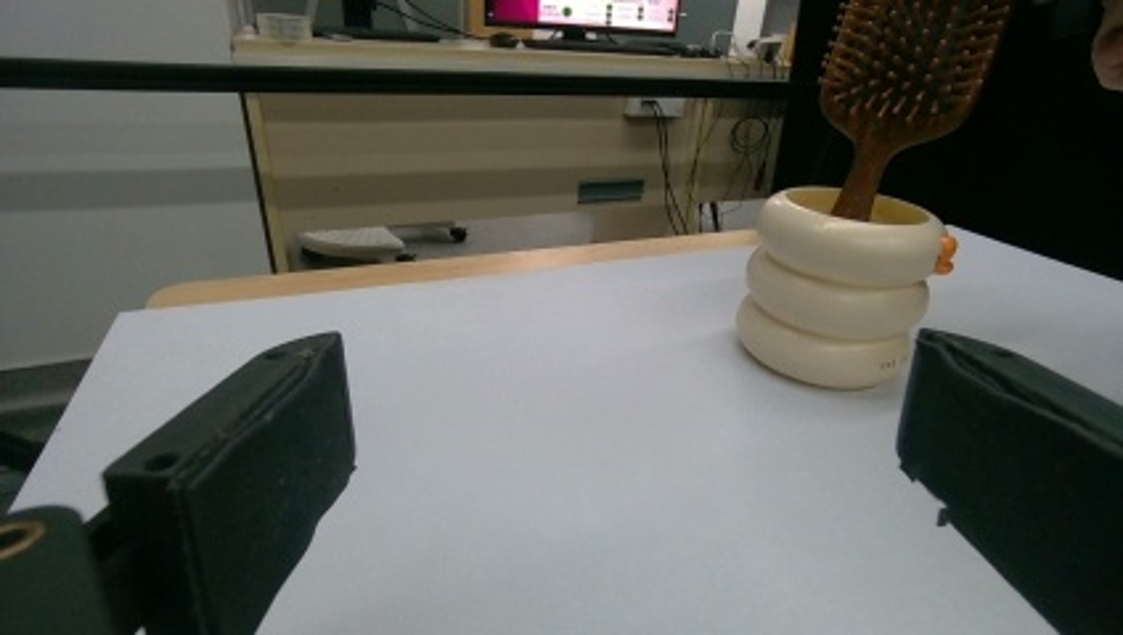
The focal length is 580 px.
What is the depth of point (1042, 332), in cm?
42.2
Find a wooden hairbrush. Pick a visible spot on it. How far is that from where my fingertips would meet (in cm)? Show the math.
Where the fingertips would meet: at (611, 355), depth ~ 11.4 cm
Wooden hairbrush: at (915, 46), depth ~ 31.1 cm
Ahead = object depth - fingertip depth = 31.1 - 11.4 = 19.7 cm
Right of the fingertips ~ 18.3 cm
Down from the fingertips ~ -15.6 cm
Distance = sqrt(ahead**2 + right**2 + down**2) = sqrt(19.7**2 + 18.3**2 + (-15.6)**2) = 31.1 cm
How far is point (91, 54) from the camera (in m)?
1.041
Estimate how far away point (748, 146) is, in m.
1.781
